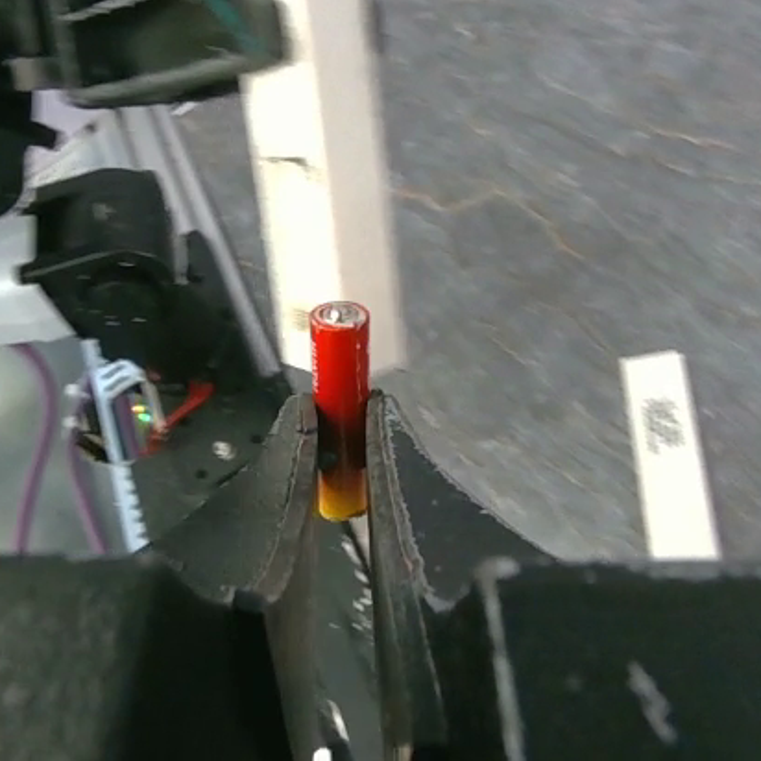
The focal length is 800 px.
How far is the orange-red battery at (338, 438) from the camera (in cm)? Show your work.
Physical span ≈ 4.0 cm
Endpoints: (338, 301), (338, 519)
Span in the image = 519 - 301 = 218 px
Distance = focal length · physical span / span in the image = 800 · 4.0 / 218 = 14.7 cm
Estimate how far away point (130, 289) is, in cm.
41.0
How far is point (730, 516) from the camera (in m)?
0.352
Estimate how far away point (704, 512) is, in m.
0.356
